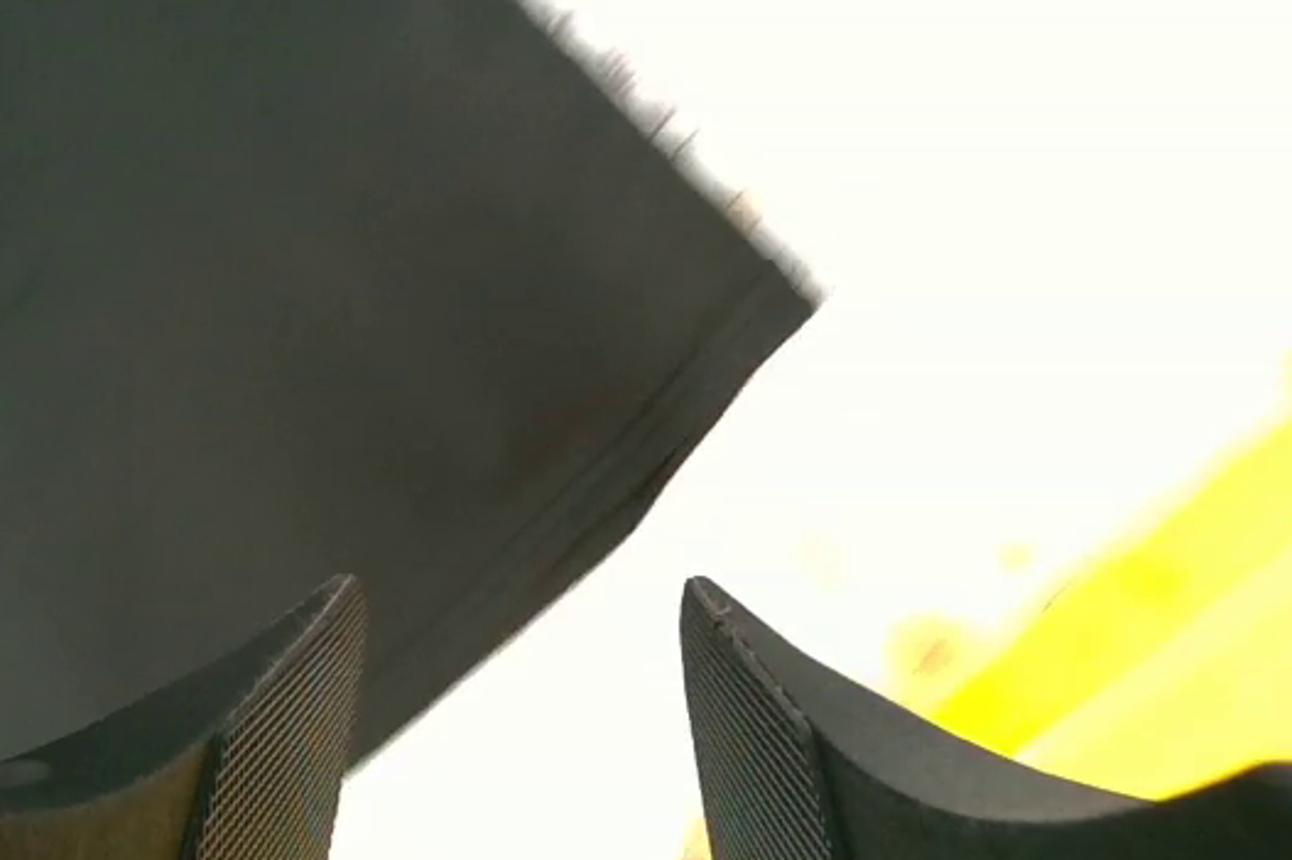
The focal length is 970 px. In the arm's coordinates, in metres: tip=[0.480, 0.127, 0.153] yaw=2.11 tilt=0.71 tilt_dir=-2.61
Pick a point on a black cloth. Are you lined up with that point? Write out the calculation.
Black cloth: at (209, 263)
Going straight down, the gripper lands at: (523, 466)
Offset right in the picture: about -0.089 m
Offset up in the picture: about 0.059 m
Picture right, in the arm's axes = (cos(yaw), sin(yaw)) = (cos(2.11), sin(2.11)) = (-0.513, 0.858)
Picture up, in the arm's axes = (-sin(yaw), cos(yaw)) = (-0.858, -0.513)
Move = offset right * picture right + offset up * picture up = -0.089 * (-0.513, 0.858) + 0.059 * (-0.858, -0.513) = (-0.005, -0.107) m
New position = tip + move = (0.480, 0.127) + (-0.005, -0.107) = (0.475, 0.020) m
Distance to move = sqrt((-0.005)^2 + (-0.107)^2) = 0.107 m
Lined up (within 0.02 m)? 0.107 >= 0.02, so no
